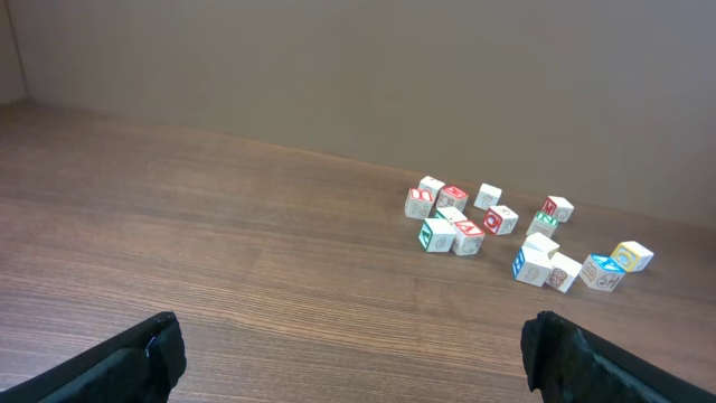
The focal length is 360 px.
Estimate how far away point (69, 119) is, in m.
0.551
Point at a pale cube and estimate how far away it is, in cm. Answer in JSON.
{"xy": [602, 273], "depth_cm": 42.1}
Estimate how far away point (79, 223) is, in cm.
35.9
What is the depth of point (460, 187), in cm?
61.2
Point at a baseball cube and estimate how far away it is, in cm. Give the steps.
Location: (436, 236)
Edges: (418, 235), (454, 235)
Size in pixels = 454 - 418 = 36 px
Physical size: about 4.2 cm
Depth = focal length * physical size / size in pixels = 360 * 4.2 / 36 = 42.0 cm
